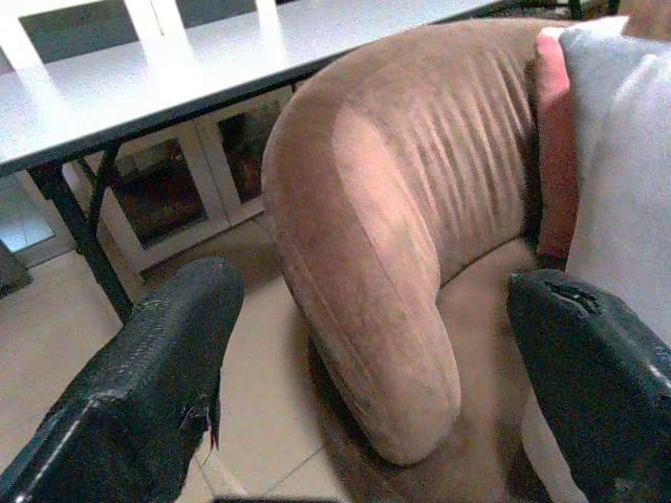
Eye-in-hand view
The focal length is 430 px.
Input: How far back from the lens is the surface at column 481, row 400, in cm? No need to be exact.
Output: 53cm
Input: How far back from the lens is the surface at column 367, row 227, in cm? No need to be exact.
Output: 44cm
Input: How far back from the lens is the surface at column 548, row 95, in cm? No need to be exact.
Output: 65cm
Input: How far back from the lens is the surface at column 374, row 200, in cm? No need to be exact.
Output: 47cm
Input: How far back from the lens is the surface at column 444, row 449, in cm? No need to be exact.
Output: 50cm
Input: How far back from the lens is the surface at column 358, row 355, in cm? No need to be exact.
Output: 40cm
